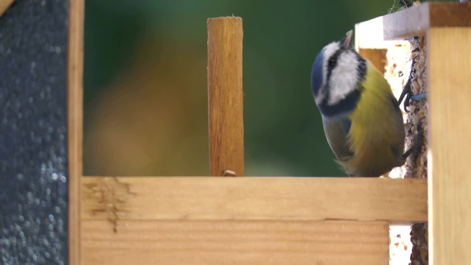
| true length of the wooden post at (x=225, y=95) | 0.086 metres |
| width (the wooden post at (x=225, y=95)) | 0.019 metres |
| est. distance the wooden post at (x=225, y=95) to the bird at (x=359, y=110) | 0.093 metres |
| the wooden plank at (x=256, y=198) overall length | 0.162 metres |
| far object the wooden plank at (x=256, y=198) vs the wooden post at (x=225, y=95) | the wooden post |
